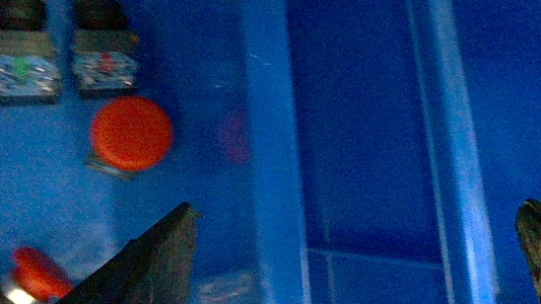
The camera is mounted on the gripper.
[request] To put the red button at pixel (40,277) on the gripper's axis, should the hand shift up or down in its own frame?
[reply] Down
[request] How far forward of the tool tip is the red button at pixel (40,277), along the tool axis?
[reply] About 6.6 cm
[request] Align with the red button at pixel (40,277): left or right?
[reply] Left
